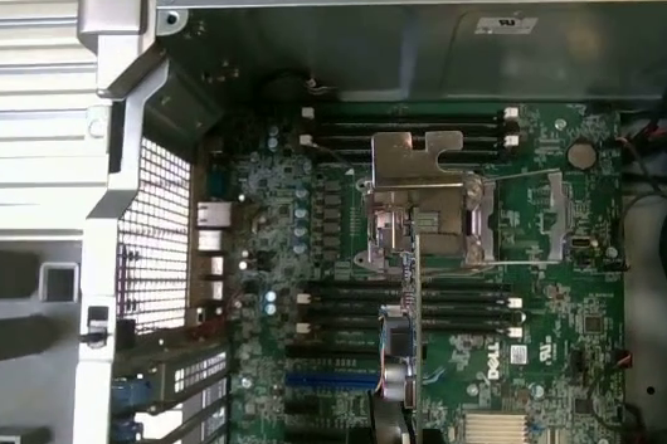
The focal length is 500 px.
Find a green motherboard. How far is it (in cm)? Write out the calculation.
Pixel: (521, 401)
Opposite edges: (227, 298), (622, 301)
Apparent size = √((622 − 227)² + (301 − 298)²) = 395 px
Actual size ≈ 28.8 cm
Depth = focal length × actual size / apparent size = 500 × 28.8 / 395 = 36.5 cm
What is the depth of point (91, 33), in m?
0.23
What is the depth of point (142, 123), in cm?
24.5
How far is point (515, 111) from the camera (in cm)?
35.5
